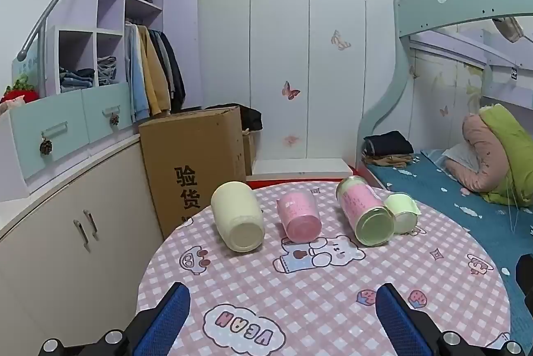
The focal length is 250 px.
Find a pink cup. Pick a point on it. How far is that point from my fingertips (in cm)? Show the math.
Where the fingertips would meet: at (282, 282), depth ~ 13.1 cm
Pink cup: at (297, 208), depth ~ 38.2 cm
Ahead = object depth - fingertip depth = 38.2 - 13.1 = 25.1 cm
Right of the fingertips ~ 2.2 cm
Down from the fingertips ~ -4.6 cm
Total distance = sqrt(ahead**2 + right**2 + down**2) = sqrt(25.1**2 + 2.2**2 + (-4.6)**2) = 25.6 cm
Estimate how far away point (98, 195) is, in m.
0.755
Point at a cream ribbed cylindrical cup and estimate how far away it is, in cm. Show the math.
Location: (235, 206)
Edges: (216, 224), (260, 209)
Size in the image = sqrt((260 - 216)**2 + (224 - 209)**2) = 46 px
Real size ~ 6.9 cm
Distance = focal length * real size / size in the image = 250 * 6.9 / 46 = 37.5 cm
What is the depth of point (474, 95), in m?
1.459
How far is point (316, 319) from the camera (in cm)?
26.6
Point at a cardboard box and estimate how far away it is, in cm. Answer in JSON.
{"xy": [192, 151], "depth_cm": 104.1}
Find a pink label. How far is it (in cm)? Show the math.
Location: (358, 199)
Edges: (345, 214), (372, 190)
Size in the image = sqrt((372 - 345)**2 + (214 - 190)**2) = 36 px
Real size ~ 5.9 cm
Distance = focal length * real size / size in the image = 250 * 5.9 / 36 = 41.0 cm
